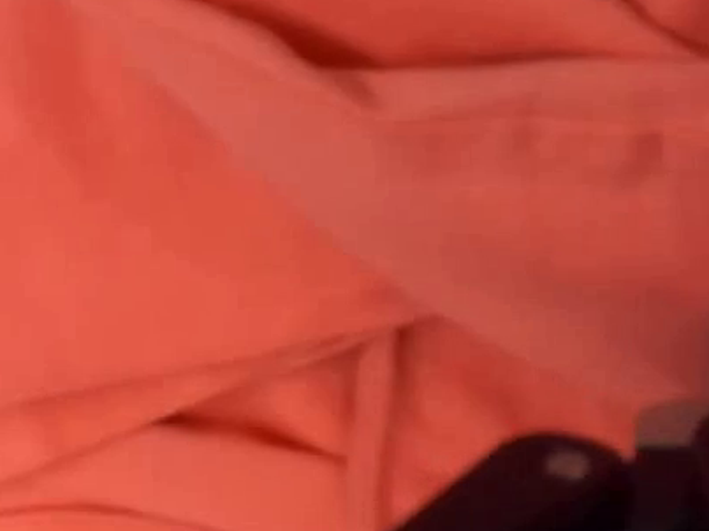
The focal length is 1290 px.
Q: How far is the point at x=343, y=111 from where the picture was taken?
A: 6.7 inches.
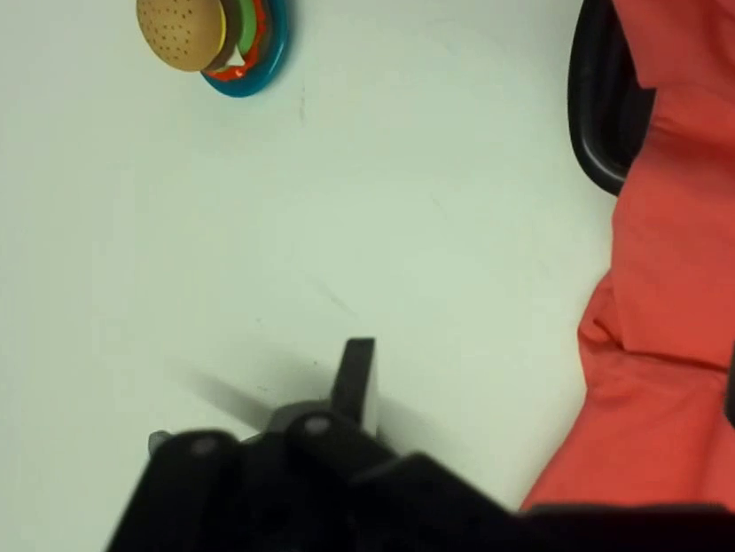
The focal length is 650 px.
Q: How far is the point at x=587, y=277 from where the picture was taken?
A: 13.8 inches.
